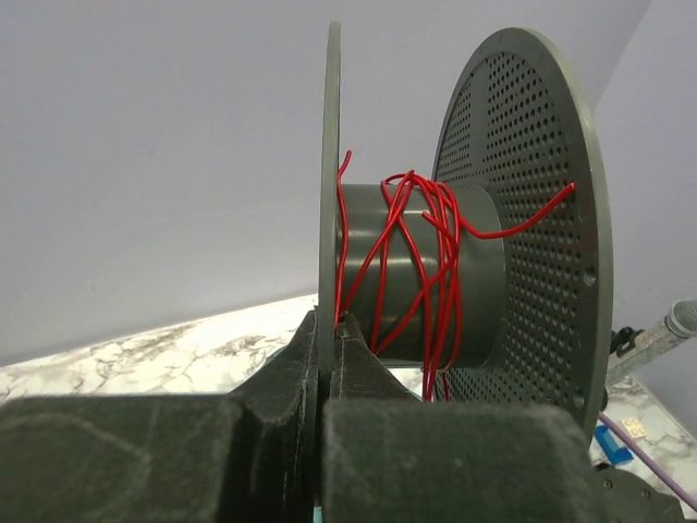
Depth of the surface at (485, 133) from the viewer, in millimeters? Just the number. 175
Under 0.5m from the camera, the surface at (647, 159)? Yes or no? No.
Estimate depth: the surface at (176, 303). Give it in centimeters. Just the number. 79.1
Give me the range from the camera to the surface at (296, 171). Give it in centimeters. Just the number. 70.0
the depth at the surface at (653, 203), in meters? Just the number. 0.813
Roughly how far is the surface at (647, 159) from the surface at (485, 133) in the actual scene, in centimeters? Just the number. 82.9
